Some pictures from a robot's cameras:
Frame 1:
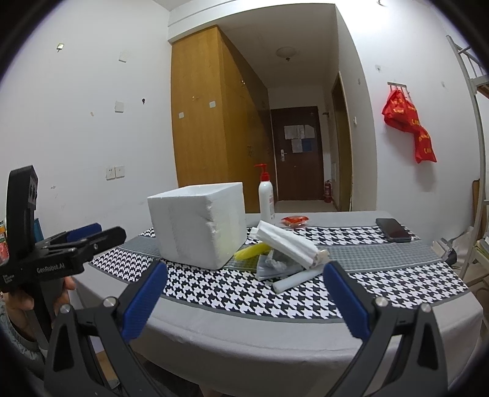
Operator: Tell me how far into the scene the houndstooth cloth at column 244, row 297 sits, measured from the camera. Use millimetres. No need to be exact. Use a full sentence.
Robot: The houndstooth cloth at column 244, row 297 sits 286 millimetres from the camera.
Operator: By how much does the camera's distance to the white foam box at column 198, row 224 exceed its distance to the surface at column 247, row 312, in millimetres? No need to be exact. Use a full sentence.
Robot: Along the depth axis, the white foam box at column 198, row 224 lies beyond the surface at column 247, row 312 by 104 millimetres.
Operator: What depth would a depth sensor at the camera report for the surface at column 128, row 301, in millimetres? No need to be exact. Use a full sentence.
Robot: The camera sees the surface at column 128, row 301 at a depth of 66 millimetres.
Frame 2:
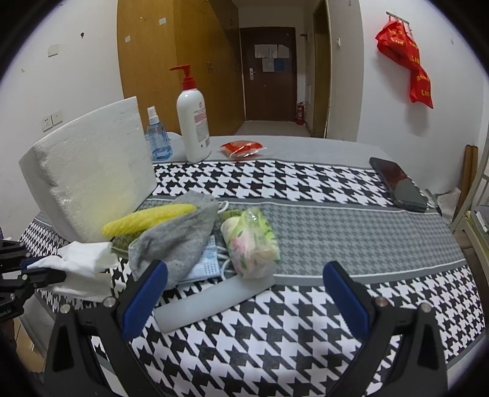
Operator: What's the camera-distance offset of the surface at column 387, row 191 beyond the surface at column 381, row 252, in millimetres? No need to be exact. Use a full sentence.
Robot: The front-to-back separation from the surface at column 381, row 252 back to the surface at column 387, row 191 is 85 millimetres.
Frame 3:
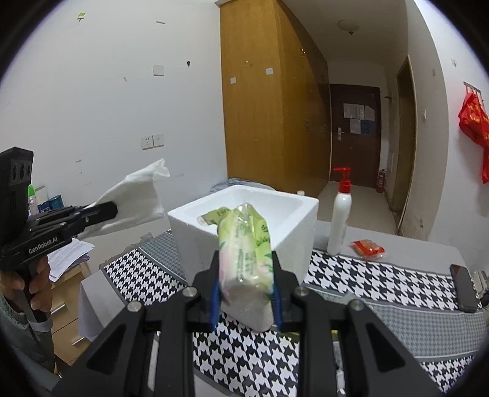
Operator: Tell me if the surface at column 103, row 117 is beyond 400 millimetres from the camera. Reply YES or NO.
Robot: YES
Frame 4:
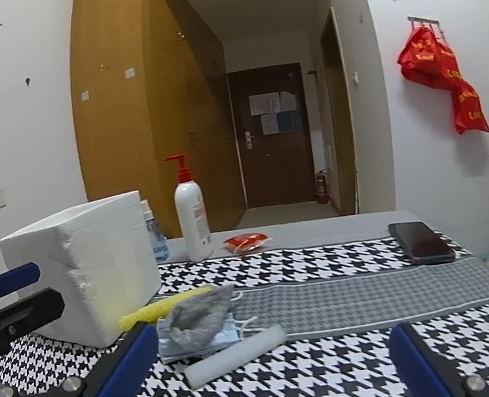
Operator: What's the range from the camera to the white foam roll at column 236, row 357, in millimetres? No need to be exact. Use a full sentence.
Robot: Along the camera's viewing axis, the white foam roll at column 236, row 357 is 227 millimetres out.
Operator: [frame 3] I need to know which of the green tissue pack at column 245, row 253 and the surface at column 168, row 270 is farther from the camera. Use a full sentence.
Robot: Comparing the green tissue pack at column 245, row 253 with the surface at column 168, row 270, the object at greater depth is the surface at column 168, row 270.
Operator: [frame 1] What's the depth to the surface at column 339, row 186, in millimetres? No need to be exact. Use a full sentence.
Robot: The camera is separated from the surface at column 339, row 186 by 2700 millimetres.
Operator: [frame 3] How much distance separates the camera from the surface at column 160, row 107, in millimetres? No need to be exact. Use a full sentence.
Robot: Looking through the camera, the surface at column 160, row 107 is about 1056 millimetres away.
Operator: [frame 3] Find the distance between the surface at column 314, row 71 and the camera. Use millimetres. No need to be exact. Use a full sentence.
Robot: The surface at column 314, row 71 sits 1920 millimetres from the camera.
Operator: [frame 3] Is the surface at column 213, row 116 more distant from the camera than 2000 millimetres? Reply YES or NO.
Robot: NO
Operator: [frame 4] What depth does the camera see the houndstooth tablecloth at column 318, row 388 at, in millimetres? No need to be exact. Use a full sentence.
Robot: The estimated depth of the houndstooth tablecloth at column 318, row 388 from the camera is 181 millimetres.
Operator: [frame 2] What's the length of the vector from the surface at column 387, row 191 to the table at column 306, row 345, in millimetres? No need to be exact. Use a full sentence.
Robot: The table at column 306, row 345 lies at a distance from the surface at column 387, row 191 of about 276 millimetres.
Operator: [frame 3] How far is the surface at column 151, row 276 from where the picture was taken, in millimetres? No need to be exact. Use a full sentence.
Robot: The surface at column 151, row 276 has a depth from the camera of 360 millimetres.
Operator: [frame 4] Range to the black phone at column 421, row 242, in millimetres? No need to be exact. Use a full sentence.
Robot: From the lens, the black phone at column 421, row 242 is about 378 millimetres away.
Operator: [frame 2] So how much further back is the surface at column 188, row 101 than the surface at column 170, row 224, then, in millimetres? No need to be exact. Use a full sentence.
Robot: Taking the surface at column 170, row 224 as the reference, the surface at column 188, row 101 is farther away by 146 millimetres.
